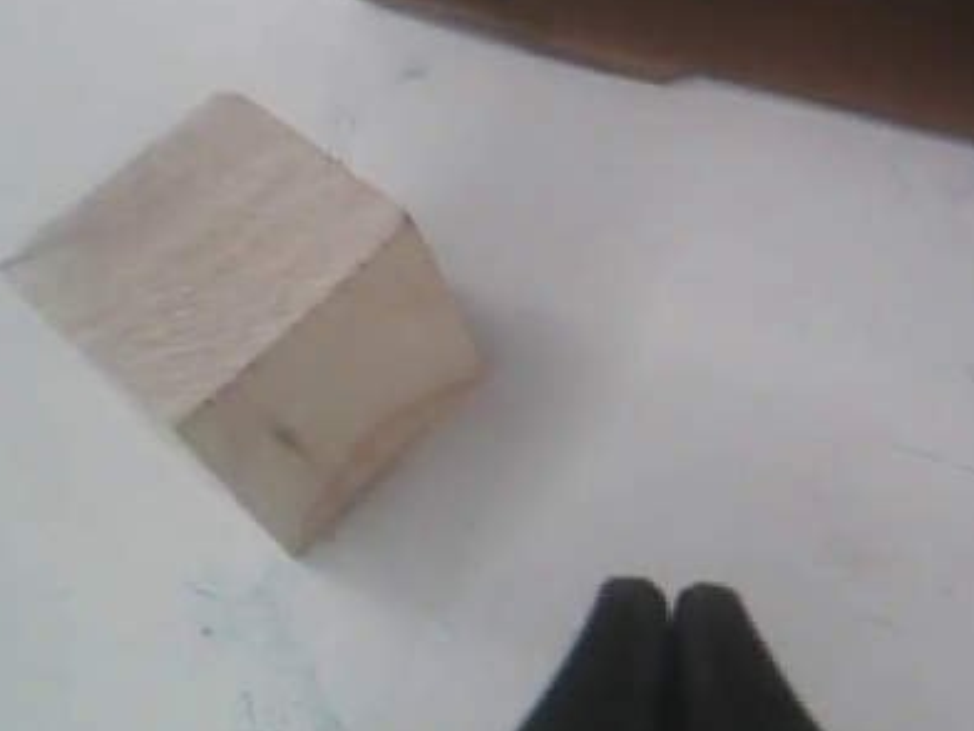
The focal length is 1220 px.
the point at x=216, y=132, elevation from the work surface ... 2.4 inches
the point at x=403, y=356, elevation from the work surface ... 1.1 inches
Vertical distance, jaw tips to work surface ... 5.3 inches
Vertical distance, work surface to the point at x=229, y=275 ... 2.4 inches
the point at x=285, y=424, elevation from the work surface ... 1.6 inches
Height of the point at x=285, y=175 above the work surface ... 2.4 inches
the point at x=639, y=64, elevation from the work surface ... 0.0 inches
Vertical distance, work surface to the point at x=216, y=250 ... 2.4 inches
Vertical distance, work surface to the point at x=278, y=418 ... 1.7 inches
